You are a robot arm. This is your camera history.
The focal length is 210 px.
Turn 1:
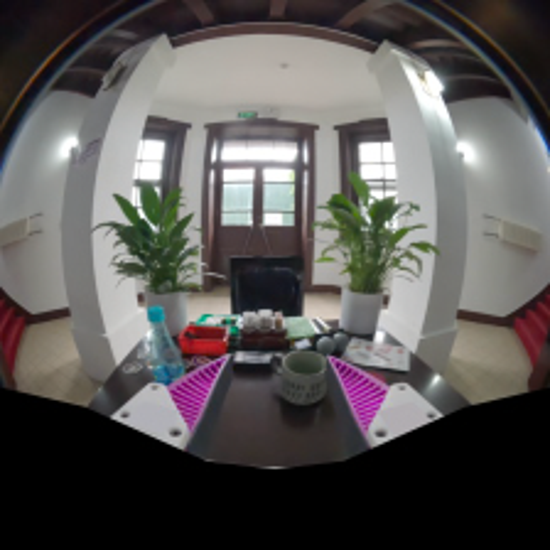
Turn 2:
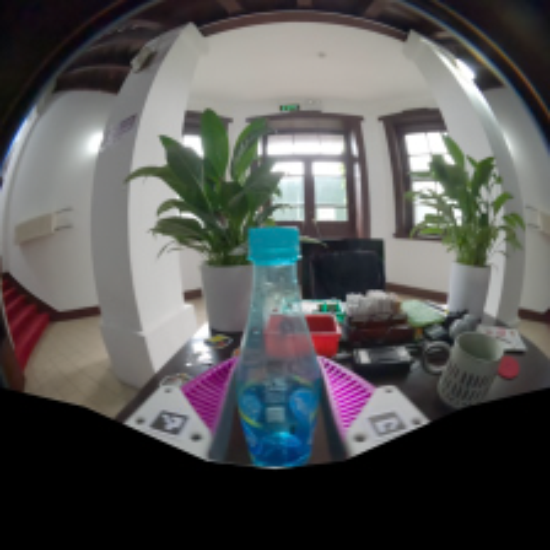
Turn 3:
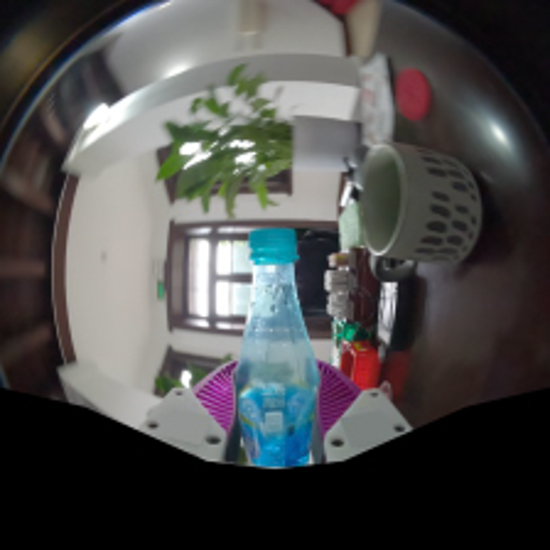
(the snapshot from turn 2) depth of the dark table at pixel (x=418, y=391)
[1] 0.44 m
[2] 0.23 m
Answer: [2]
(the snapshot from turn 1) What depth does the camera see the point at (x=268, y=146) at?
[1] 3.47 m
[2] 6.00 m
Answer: [1]
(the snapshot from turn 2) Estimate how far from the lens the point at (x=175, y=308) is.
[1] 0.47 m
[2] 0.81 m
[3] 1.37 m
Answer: [3]
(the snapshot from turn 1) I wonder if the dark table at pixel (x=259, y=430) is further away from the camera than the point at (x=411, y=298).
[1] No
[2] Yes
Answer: [1]
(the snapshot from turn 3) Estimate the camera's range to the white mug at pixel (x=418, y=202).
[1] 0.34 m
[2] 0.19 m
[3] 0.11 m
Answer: [3]
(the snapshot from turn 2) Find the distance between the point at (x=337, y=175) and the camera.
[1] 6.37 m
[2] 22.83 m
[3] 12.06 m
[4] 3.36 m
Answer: [4]
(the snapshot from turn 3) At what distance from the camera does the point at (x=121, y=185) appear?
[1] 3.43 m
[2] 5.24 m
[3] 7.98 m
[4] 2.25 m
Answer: [4]
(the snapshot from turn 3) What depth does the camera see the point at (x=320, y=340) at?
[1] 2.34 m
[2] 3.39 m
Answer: [2]
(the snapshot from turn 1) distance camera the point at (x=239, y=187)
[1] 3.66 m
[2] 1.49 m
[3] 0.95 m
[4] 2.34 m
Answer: [1]
